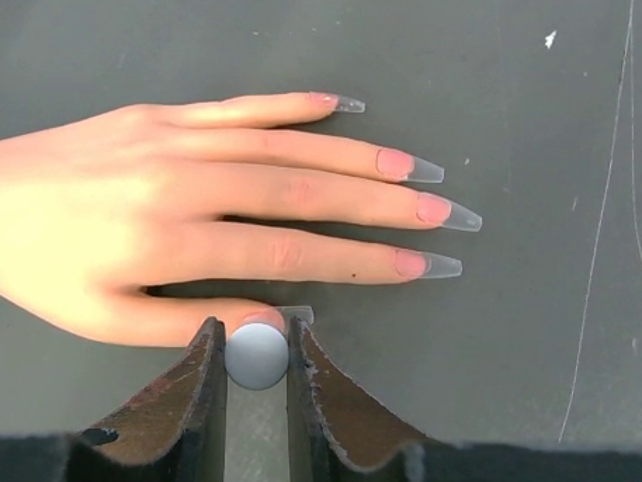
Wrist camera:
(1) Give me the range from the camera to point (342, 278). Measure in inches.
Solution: 7.2
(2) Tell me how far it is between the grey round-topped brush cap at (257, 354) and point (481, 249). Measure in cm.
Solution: 10.3
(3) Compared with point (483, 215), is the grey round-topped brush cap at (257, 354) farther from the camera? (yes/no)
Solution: no
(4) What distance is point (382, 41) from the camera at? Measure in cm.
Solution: 20.8
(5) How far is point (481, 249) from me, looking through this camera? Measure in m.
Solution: 0.189
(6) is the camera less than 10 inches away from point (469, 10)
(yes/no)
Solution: yes
